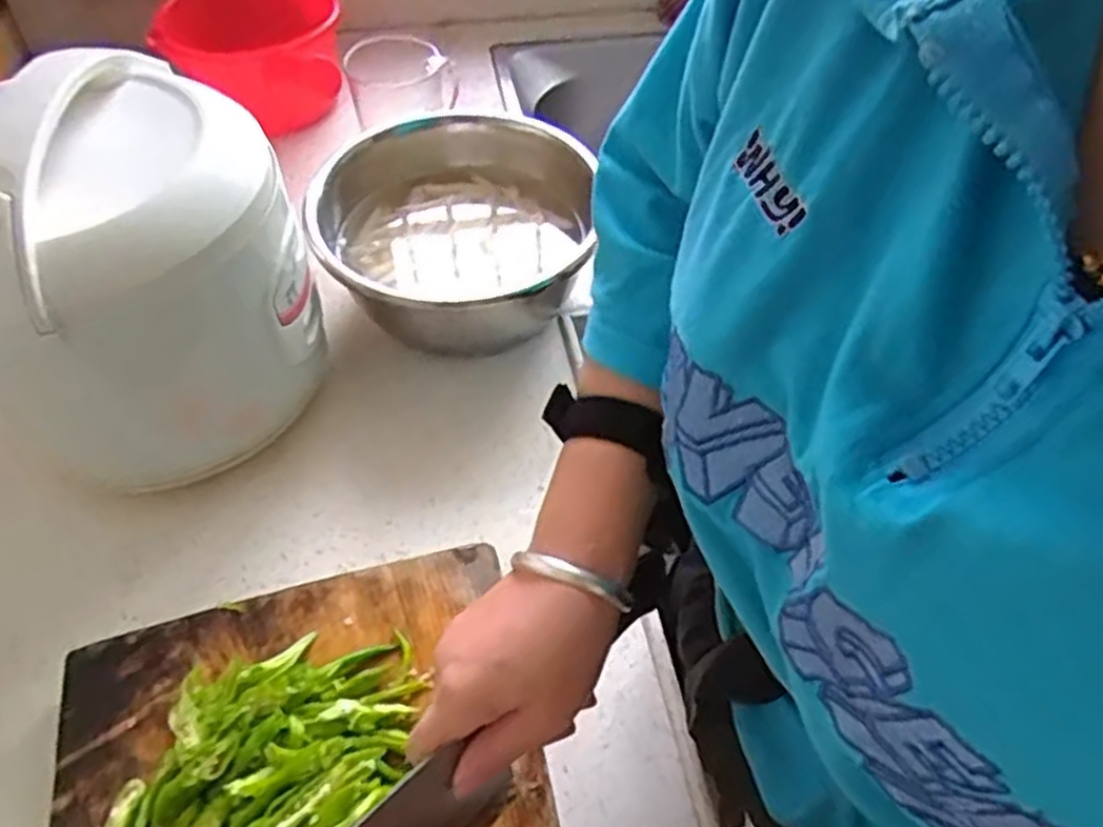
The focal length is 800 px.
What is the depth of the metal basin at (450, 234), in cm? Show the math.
Edges: (304, 232), (596, 234)
Physical size ≈ 24.5 cm
Size in pixels = sqrt((596 - 304)^2 + (234 - 232)^2) = 292 px
Distance = focal length * physical size / size in pixels = 800 * 24.5 / 292 = 67.1 cm
